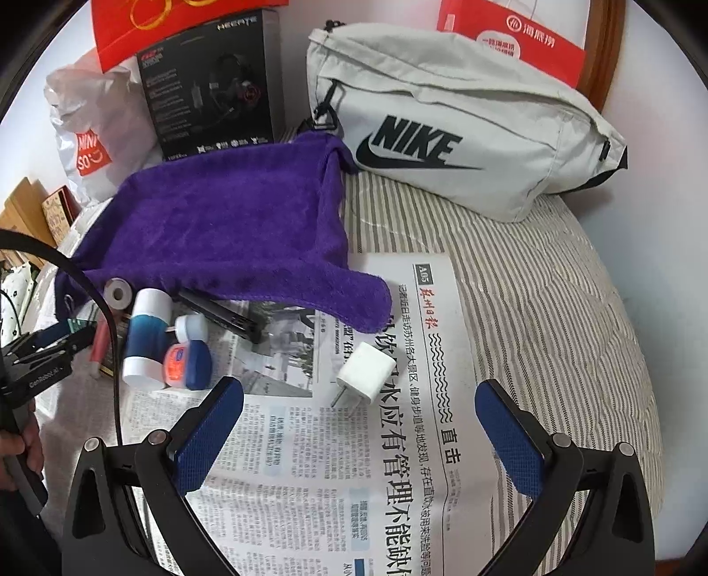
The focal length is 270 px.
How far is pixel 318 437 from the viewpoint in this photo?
0.155 meters

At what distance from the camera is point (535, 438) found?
62 millimetres

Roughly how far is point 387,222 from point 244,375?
0.195 m

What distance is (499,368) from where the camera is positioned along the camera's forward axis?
186 millimetres

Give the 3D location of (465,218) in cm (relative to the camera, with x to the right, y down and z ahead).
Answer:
(12.0, -9.5, 28.2)

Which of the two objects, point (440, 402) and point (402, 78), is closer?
point (440, 402)

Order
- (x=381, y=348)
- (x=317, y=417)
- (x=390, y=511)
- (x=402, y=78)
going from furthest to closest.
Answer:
(x=402, y=78)
(x=381, y=348)
(x=317, y=417)
(x=390, y=511)

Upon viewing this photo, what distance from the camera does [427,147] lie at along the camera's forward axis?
9.58 inches

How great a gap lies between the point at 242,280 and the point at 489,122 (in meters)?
0.269

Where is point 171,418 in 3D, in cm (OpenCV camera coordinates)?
(-13.9, 8.5, 15.1)

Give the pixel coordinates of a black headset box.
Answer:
(212,84)

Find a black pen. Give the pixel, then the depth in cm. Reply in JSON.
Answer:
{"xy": [217, 312], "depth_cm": 18.1}

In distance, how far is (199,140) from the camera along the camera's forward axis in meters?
0.327

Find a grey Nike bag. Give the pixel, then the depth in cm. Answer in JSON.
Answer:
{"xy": [465, 132], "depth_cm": 21.5}

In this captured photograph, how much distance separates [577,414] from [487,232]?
209 millimetres

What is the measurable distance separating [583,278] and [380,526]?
1.079ft

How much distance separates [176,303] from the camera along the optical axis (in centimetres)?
20.5

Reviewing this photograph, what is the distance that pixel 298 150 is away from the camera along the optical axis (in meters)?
0.294

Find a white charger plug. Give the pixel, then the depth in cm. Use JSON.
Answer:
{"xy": [364, 372], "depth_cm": 15.8}

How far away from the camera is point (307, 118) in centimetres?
40.5

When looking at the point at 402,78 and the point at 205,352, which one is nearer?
the point at 205,352
